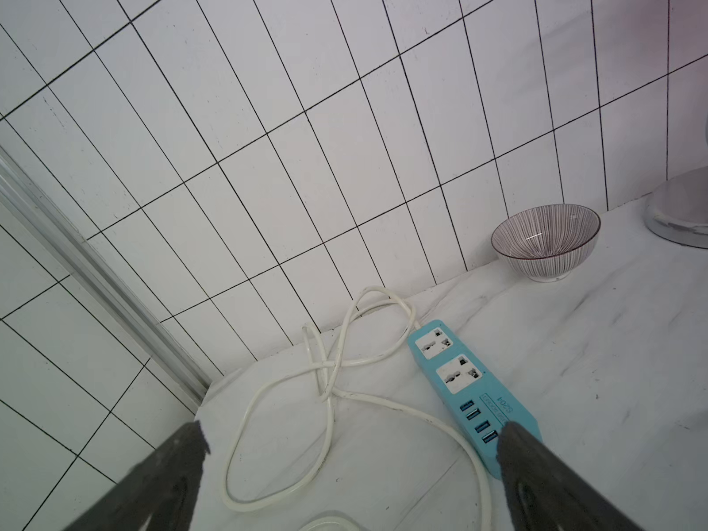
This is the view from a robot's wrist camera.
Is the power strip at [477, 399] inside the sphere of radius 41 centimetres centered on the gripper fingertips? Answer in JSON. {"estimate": true}
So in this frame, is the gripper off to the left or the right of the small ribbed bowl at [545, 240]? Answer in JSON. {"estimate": "left"}
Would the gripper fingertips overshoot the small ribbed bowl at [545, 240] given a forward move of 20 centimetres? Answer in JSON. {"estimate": false}
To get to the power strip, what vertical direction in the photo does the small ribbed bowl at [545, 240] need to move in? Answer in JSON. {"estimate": "down"}
